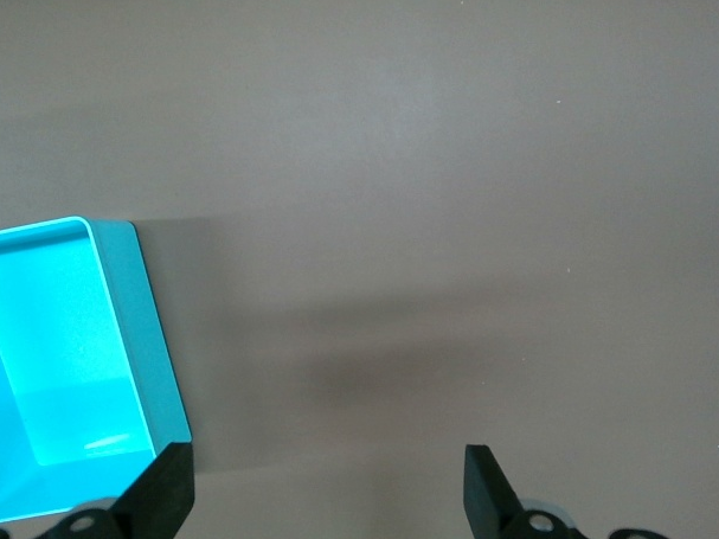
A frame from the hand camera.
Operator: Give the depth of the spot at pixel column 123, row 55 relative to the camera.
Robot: That's 19 in.
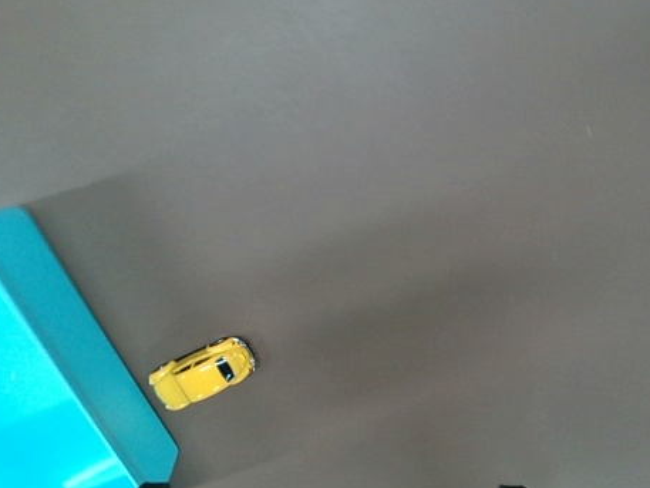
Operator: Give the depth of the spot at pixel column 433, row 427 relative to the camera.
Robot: That's 21 in.
